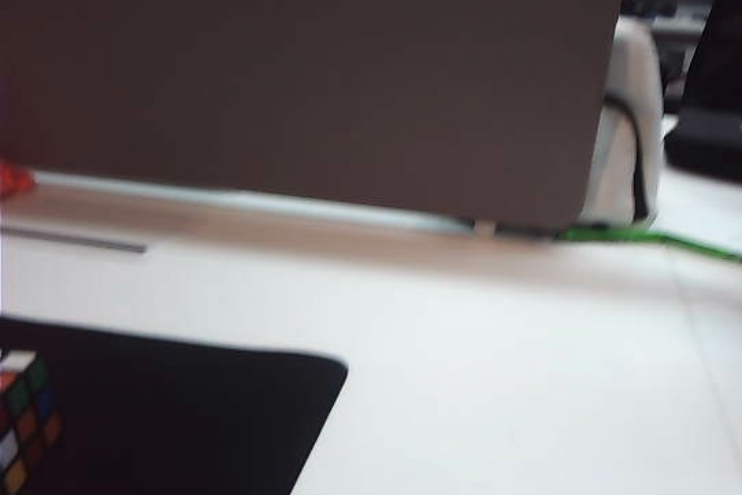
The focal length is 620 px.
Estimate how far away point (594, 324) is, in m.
0.543
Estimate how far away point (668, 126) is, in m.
1.140
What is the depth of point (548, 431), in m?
0.417
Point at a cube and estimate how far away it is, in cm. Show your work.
Pixel: (25, 417)
Edges: (30, 353), (30, 473)
Span in the image = 473 − 353 = 120 px
True span ≈ 6.9 cm
Distance = focal length × true span ÷ span in the image = 620 × 6.9 ÷ 120 = 35.6 cm
